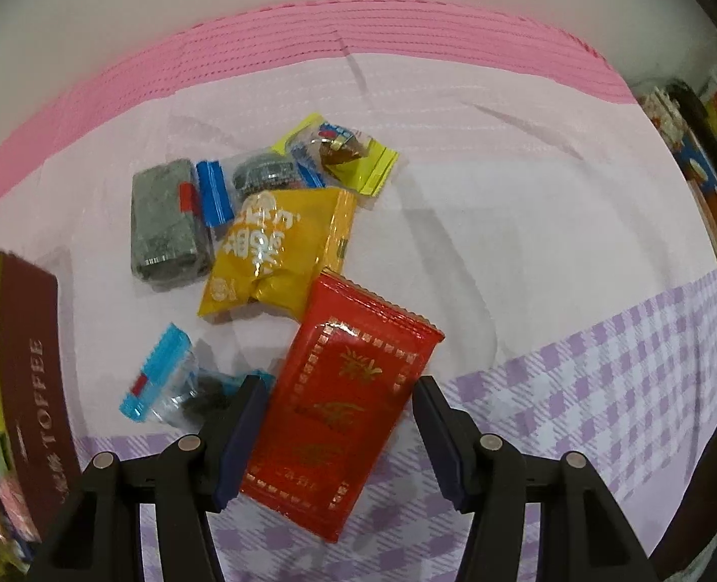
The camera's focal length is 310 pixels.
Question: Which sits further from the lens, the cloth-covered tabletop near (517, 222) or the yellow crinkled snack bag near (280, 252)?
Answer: It's the cloth-covered tabletop.

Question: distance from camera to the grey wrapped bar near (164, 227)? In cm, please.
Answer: About 11.2 cm.

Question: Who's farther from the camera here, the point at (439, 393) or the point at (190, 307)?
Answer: The point at (190, 307) sits farther back.

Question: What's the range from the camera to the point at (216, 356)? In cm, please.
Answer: Looks like 12.3 cm.

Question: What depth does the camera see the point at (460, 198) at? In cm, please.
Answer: About 15.5 cm.

